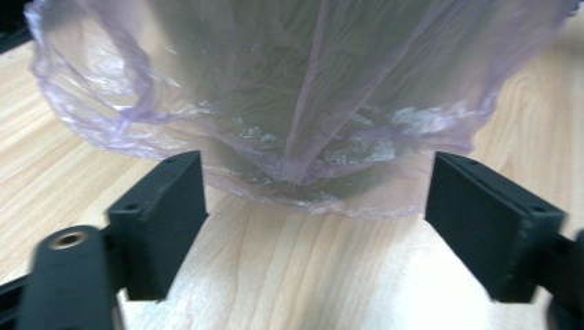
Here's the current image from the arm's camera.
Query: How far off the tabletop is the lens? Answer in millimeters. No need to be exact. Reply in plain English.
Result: It's 169 mm up.
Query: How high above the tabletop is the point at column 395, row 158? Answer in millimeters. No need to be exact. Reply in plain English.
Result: It's 15 mm up.
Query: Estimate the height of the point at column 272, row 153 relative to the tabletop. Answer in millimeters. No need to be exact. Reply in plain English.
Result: Its height is 24 mm.
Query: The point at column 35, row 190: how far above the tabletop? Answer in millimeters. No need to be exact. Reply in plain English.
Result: Its height is 0 mm.
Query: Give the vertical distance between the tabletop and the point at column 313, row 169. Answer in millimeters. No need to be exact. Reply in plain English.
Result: It's 15 mm up.
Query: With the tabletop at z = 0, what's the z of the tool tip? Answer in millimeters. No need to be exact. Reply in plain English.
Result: The drop is 76 mm.
